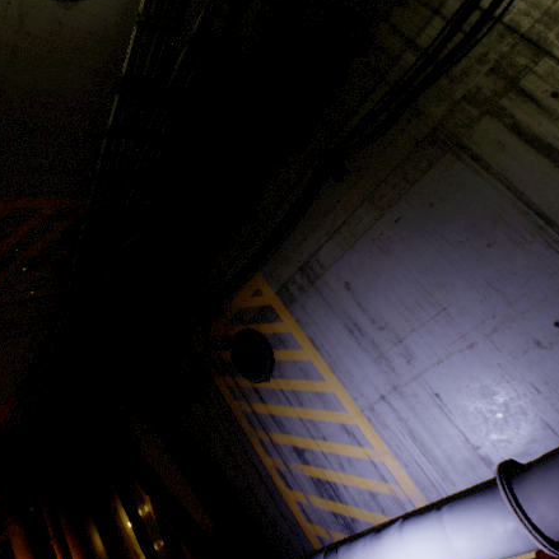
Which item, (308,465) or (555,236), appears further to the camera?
(308,465)

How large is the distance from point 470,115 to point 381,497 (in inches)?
179

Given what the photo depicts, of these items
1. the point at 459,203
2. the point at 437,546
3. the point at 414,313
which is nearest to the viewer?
the point at 437,546

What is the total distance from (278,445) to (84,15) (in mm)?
5883

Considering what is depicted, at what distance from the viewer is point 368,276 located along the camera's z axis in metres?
5.07

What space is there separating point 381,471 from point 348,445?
0.47 meters

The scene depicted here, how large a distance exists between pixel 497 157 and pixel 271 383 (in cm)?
409

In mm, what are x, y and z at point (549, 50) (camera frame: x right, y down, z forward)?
(2349, -2037, 3765)

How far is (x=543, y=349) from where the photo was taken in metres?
4.20

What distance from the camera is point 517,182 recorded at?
160 inches

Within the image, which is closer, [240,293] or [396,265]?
[396,265]

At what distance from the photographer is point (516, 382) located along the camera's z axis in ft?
14.3

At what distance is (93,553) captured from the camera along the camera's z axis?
340 inches

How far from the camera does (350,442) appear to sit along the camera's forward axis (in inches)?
220

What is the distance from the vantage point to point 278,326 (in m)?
5.99

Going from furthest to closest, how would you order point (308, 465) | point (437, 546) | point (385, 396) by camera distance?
1. point (308, 465)
2. point (385, 396)
3. point (437, 546)

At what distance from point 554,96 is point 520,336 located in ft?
7.28

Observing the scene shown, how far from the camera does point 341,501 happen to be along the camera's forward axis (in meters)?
5.80

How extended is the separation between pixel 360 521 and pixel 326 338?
7.83 feet

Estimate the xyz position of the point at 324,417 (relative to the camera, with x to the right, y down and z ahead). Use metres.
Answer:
(0.56, 1.83, 5.76)

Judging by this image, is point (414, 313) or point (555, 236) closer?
point (555, 236)

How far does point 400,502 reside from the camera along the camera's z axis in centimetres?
530

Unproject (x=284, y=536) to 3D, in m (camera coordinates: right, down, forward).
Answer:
(0.02, 3.86, 6.52)
